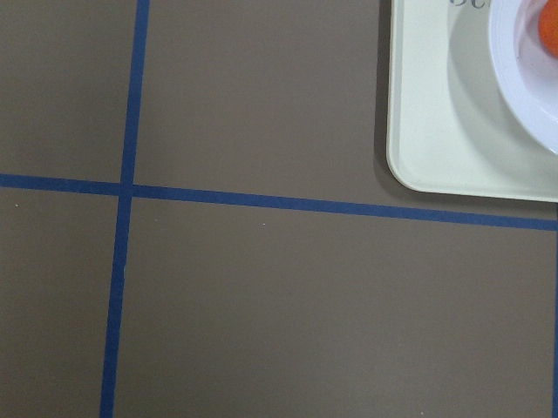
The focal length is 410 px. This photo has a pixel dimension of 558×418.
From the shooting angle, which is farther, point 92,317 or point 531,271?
point 531,271

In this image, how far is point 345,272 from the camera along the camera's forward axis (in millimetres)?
350

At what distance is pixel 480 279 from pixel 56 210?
367 millimetres

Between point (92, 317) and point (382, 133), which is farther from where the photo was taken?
point (382, 133)

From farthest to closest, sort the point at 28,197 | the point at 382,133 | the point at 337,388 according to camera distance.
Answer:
the point at 382,133
the point at 337,388
the point at 28,197

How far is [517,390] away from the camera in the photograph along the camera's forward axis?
36.6 centimetres

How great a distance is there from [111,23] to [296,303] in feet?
0.914

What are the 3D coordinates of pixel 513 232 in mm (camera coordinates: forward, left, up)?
(378, -219, -19)

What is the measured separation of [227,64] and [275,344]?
0.240 meters

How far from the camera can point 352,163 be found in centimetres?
35.8

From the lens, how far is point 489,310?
1.207 ft

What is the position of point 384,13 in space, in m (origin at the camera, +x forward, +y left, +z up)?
(0.372, -0.096, 0.182)

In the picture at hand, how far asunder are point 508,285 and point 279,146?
0.246 metres

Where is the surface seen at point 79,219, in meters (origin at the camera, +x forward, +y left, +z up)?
(0.319, 0.157, -0.007)

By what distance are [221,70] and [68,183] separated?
0.155m

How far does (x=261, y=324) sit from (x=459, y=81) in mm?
286

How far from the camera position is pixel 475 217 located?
1.224ft

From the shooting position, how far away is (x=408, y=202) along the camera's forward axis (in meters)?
0.364

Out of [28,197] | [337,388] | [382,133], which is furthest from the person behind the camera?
[382,133]

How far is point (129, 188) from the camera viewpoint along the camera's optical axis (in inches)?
12.85

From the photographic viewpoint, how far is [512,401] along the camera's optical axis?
364 millimetres

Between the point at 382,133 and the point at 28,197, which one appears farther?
the point at 382,133

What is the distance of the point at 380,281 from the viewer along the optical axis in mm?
354
